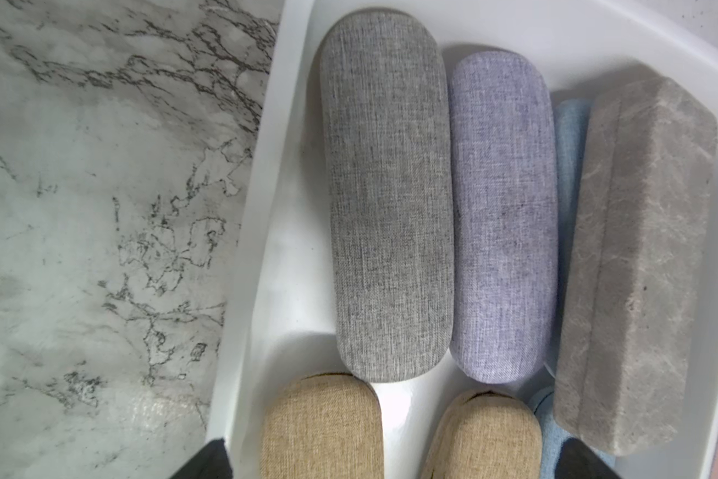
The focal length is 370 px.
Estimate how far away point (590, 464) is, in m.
0.08
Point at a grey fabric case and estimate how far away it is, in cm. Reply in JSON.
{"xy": [384, 90], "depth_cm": 15.5}
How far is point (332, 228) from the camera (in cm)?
16.1
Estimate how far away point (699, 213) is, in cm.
17.6
